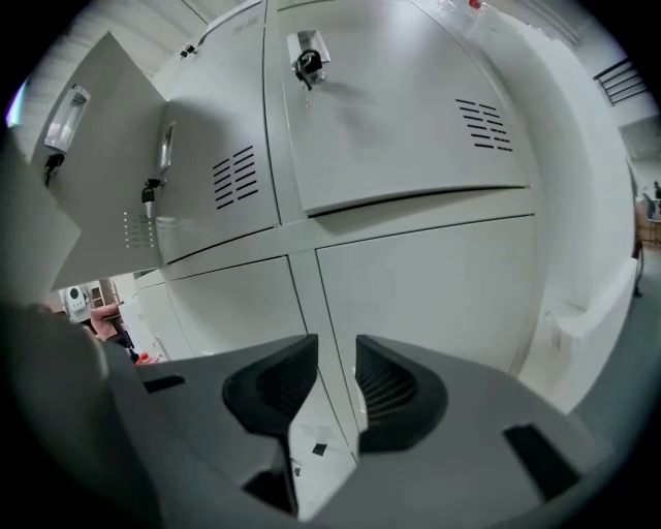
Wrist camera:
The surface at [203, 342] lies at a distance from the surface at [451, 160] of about 43 cm.
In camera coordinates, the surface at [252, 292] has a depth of 17 cm.
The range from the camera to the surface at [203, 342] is 22 cm.
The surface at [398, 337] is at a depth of 15 cm.
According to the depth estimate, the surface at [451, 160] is 10 cm from the camera.
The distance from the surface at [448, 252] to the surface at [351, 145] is 13 cm.
